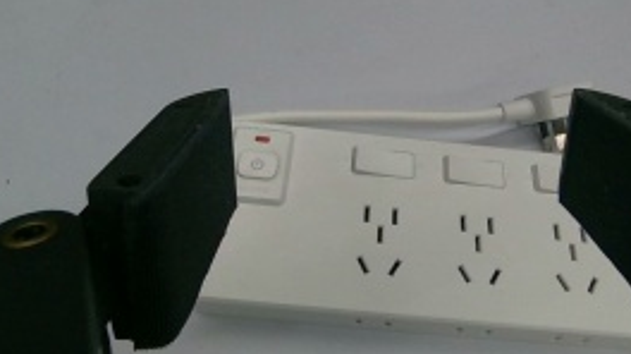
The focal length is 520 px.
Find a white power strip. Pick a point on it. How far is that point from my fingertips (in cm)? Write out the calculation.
Where the fingertips would meet: pixel (412, 129), depth: about 11.2 cm
White power strip: pixel (397, 233), depth: about 23.0 cm
Forward = object depth - fingertip depth = 23.0 - 11.2 = 11.8 cm
Right of the fingertips: about 0.4 cm
Down from the fingertips: about 4.8 cm
Distance = sqrt(forward^2 + right^2 + down^2) = sqrt(11.8^2 + 0.4^2 + 4.8^2) = 12.7 cm
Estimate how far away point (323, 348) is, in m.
0.225
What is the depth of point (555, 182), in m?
0.249
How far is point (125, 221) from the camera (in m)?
0.070
